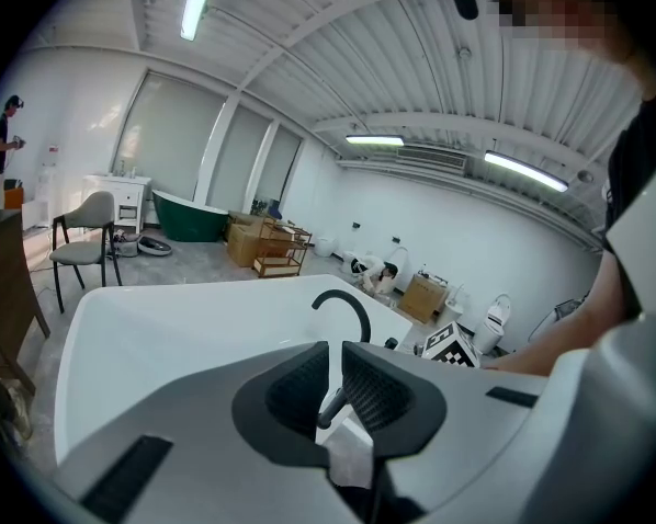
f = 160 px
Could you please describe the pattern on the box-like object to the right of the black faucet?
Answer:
It has a black and white checkered pattern.
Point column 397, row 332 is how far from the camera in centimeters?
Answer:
93 cm
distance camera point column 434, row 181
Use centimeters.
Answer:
295 cm
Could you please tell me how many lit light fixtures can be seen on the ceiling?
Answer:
Three lights
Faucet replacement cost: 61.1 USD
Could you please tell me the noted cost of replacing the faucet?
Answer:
The noted cost of replacing the faucet is 61.1 USD.
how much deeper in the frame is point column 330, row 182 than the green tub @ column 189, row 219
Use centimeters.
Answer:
240 cm
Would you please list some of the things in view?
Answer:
Bathtubs, a chair, cardboard boxes, a black faucet, ceiling lights
